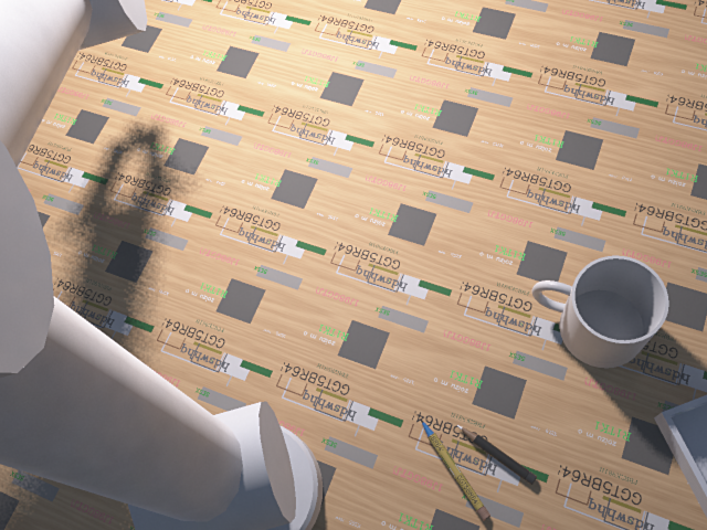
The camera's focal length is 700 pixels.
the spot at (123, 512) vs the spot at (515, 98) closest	The spot at (123, 512).
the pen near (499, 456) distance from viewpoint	71 cm.
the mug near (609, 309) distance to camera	76 cm.
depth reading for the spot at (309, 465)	71 cm.
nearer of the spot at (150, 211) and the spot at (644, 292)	The spot at (644, 292).
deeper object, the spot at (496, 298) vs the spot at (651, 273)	The spot at (496, 298).
